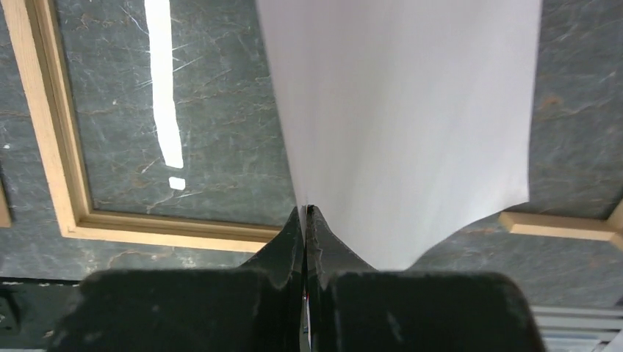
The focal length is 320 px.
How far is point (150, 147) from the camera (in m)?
0.280
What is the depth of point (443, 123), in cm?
28.7
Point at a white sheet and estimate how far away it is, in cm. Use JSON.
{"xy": [403, 73], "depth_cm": 26.2}
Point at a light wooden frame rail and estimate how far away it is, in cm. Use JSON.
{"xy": [89, 224], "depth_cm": 29.7}
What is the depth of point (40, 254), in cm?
32.9
